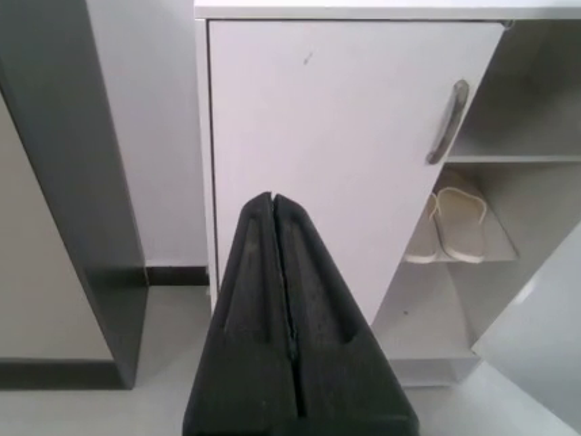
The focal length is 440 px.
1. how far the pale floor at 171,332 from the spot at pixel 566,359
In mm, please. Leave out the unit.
726
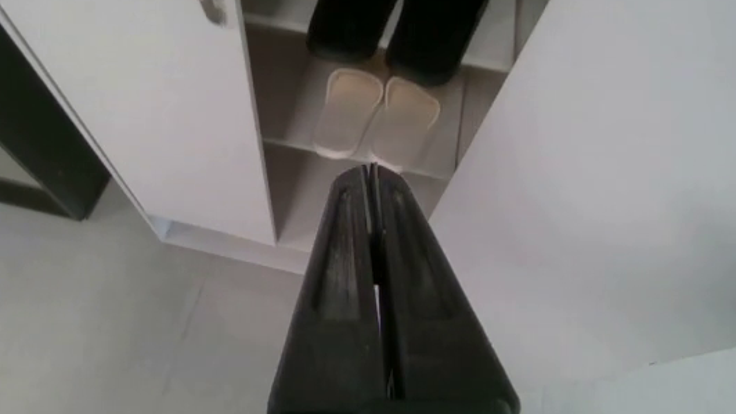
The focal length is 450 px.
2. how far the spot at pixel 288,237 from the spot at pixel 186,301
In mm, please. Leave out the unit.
277
